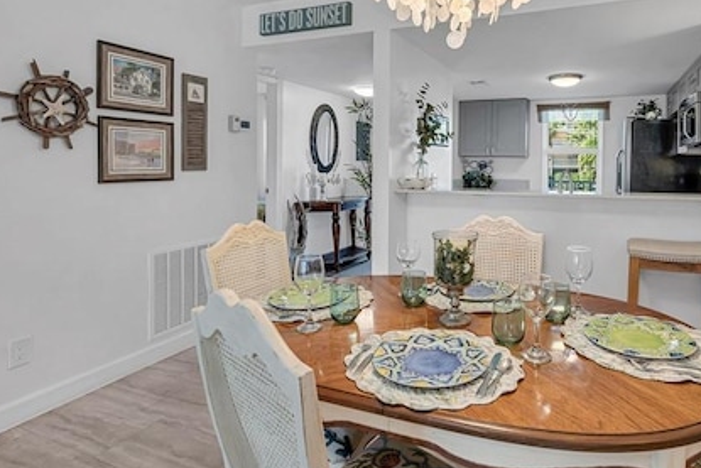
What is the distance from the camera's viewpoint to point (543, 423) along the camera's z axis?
0.92 meters

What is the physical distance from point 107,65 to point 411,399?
8.33ft

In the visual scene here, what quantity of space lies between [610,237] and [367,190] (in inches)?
155

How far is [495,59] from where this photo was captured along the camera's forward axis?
3.79 m

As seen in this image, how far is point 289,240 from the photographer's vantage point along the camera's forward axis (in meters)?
5.49

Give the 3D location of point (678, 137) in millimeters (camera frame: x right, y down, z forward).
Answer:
(3185, -930, 4154)

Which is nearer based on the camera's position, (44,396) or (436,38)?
(44,396)

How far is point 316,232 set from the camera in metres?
5.78

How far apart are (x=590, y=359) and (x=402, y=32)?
2.48 m

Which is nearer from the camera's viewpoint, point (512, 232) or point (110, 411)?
point (512, 232)

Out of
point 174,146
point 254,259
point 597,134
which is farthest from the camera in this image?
point 597,134

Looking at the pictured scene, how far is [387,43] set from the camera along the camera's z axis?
296 centimetres

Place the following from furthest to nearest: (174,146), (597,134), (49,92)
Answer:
(597,134)
(174,146)
(49,92)

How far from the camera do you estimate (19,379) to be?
2.56 meters

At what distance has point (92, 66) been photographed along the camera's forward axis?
2680 mm

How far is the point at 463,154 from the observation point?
6.25m

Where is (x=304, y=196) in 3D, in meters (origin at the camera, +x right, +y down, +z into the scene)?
(-0.49, -0.45, 5.70)

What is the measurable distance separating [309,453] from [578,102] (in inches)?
240

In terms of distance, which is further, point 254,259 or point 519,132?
point 519,132

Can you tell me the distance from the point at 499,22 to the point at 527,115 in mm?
3347

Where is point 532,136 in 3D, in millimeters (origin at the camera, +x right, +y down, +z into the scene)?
(2434, -1304, 5970)

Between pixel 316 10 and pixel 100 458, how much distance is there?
2.71 m

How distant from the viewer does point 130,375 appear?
9.93 ft
